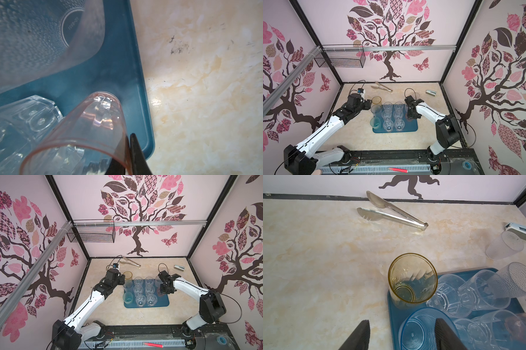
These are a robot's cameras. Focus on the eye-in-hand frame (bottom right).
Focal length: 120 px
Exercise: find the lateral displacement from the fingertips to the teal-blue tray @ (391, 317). Left by 2.2 cm.
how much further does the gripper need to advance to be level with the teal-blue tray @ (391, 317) About 13.6 cm.
